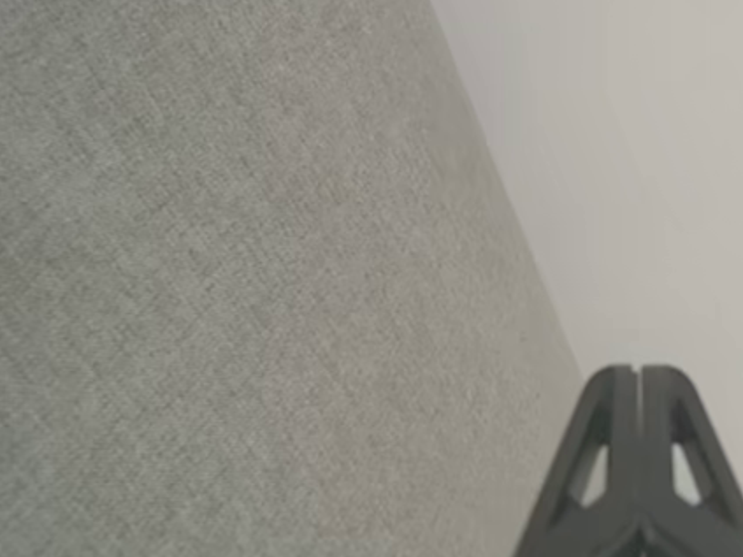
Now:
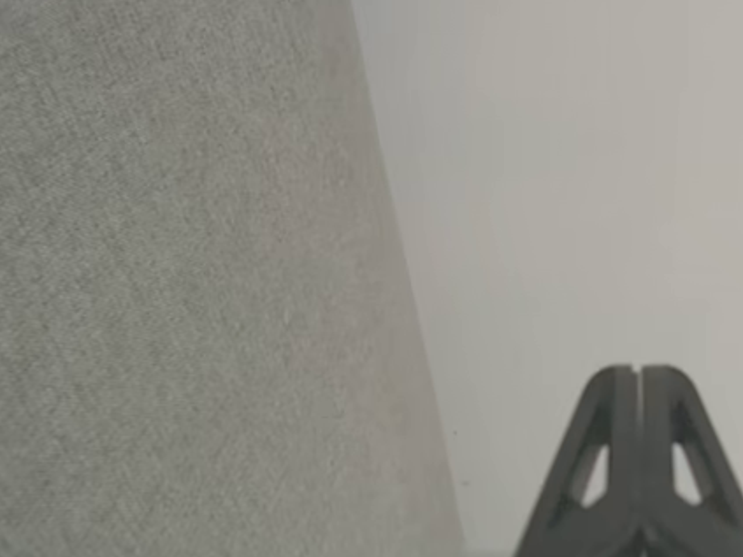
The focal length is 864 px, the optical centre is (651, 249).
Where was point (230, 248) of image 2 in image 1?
[415, 346]
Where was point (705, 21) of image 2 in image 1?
out of view
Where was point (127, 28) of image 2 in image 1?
[303, 182]
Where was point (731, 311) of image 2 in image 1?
out of view
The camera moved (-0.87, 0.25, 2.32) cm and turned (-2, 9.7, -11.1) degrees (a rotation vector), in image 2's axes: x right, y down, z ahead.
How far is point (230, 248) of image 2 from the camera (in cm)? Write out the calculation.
Same point in image 1: (415, 346)
Lens distortion: small
Corrected for the turn = (415, 346) rotated by (2, -9.7, 11.1) degrees = (238, 256)
Disparity in x = 238 − 230 = 8 px, too small to triangulate
Depth by eye ≈ 25.7 cm
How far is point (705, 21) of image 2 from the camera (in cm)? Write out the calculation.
Same point in image 1: out of view, so can't triangulate
Depth by eye ≈ 52.2 cm
